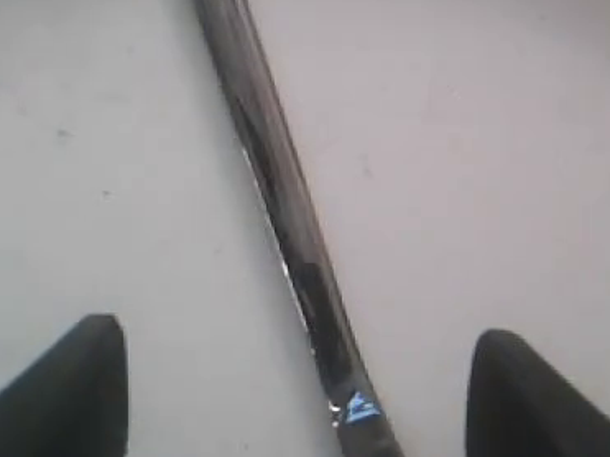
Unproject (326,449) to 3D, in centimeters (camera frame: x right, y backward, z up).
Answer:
(0.5, -18.4, -5.0)

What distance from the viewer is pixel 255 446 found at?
0.599 feet

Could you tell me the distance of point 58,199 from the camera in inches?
7.02

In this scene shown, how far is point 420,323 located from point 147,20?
93 millimetres

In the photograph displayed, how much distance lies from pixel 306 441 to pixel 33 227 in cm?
7.7

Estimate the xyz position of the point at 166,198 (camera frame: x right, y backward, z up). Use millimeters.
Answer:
(-31, -182, 7)

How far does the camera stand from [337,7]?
187 millimetres

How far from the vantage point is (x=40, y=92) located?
7.00 inches

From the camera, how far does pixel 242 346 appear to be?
0.600 feet

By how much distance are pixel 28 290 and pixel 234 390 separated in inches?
1.96

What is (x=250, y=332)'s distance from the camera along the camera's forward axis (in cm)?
18.3

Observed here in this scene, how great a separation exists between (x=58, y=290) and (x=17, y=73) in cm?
4.8

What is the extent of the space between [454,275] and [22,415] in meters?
0.117

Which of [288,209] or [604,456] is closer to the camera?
[604,456]

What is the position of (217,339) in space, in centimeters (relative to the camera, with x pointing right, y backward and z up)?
(-2.0, -18.2, -2.5)

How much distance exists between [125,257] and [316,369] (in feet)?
0.162

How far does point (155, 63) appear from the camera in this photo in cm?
18.1

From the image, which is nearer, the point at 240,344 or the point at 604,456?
the point at 604,456

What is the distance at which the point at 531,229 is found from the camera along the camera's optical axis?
0.194m

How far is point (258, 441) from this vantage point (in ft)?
0.600
